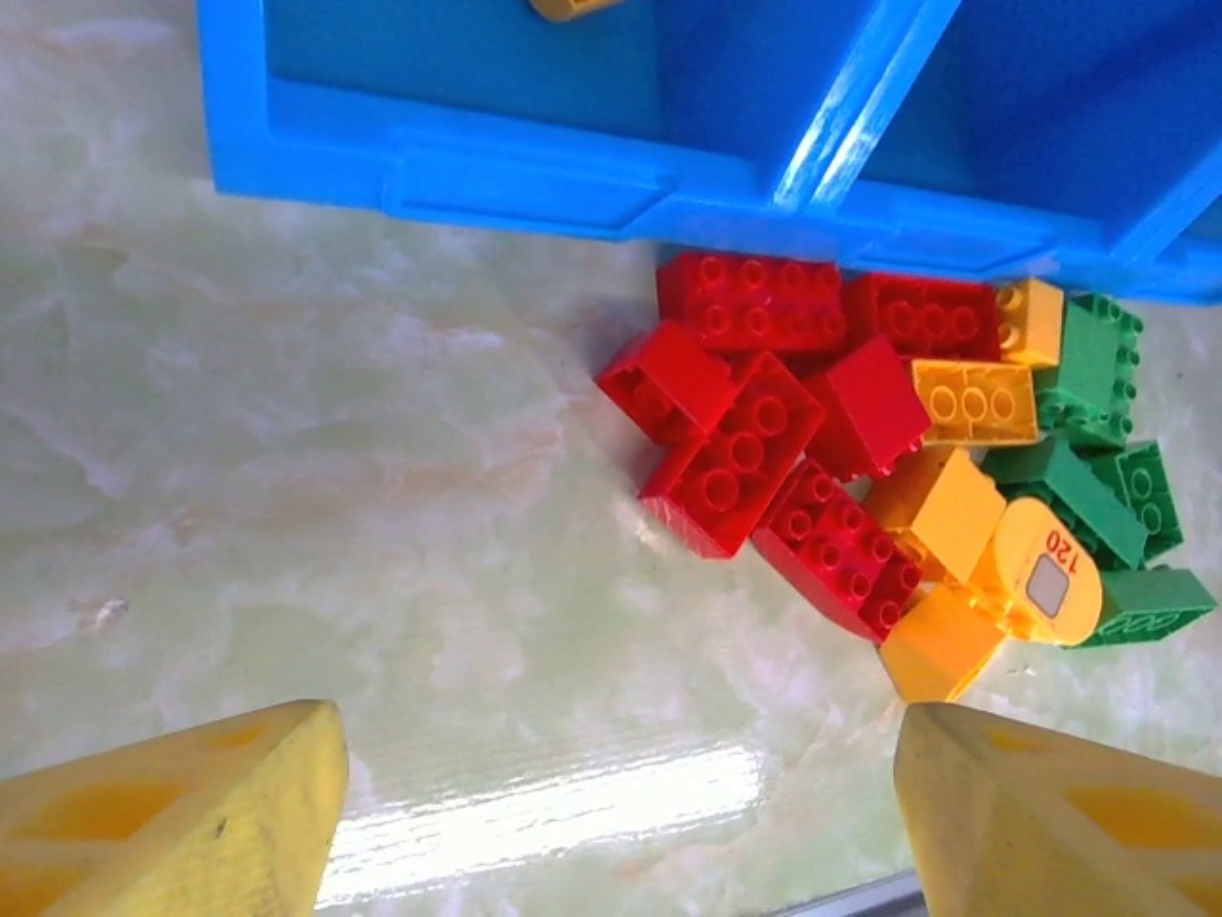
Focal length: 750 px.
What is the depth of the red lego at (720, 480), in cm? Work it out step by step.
Real size ≈ 6.6 cm
Edge pixels: (676, 533), (801, 386)
Size in pixels = sqrt((801 - 676)^2 + (533 - 386)^2) = 193 px
Distance = focal length * real size / size in pixels = 750 * 6.6 / 193 = 25.6 cm
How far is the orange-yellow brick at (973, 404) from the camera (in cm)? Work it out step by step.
Real size ≈ 3.2 cm
Edge pixels: (972, 445), (976, 363)
Size in pixels = sqrt((976 - 972)^2 + (445 - 363)^2) = 82 px
Distance = focal length * real size / size in pixels = 750 * 3.2 / 82 = 29.3 cm
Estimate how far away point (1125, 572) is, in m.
0.305
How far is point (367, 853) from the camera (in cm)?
20.5
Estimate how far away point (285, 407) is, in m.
0.208
